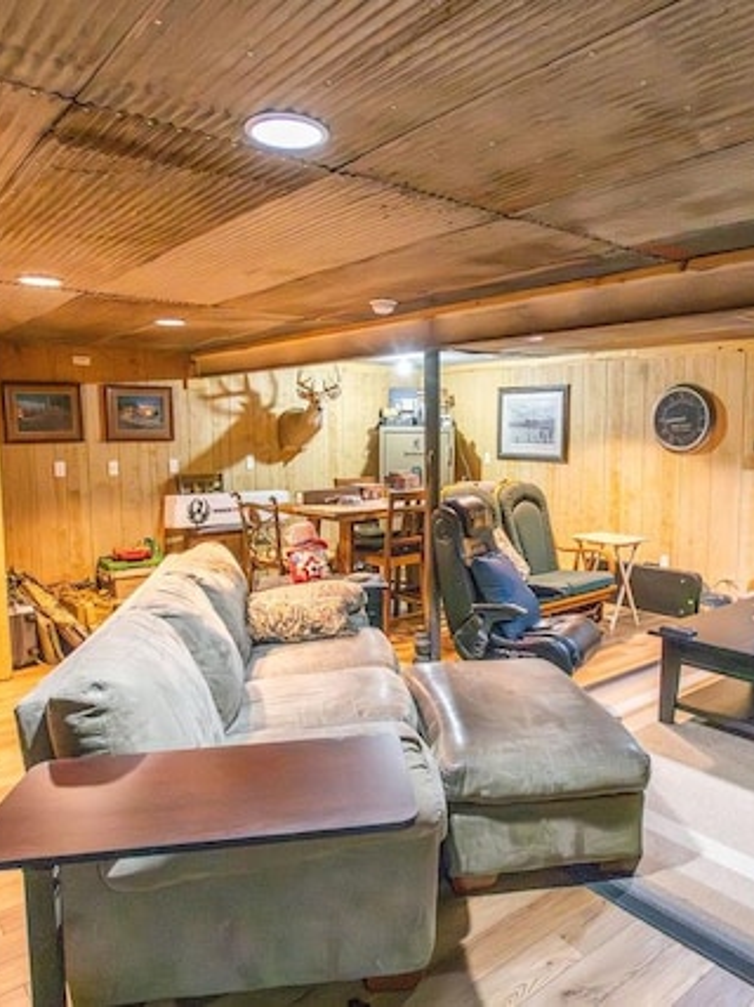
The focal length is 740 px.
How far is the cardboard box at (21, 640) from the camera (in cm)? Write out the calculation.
Opposite edges: (20, 603), (26, 667)
True size ≈ 39.0 cm
Size in the image = sqrt((26 - 20)^2 + (667 - 603)^2) = 64 px
Depth = focal length * true size / size in the image = 740 * 39.0 / 64 = 450.9 cm
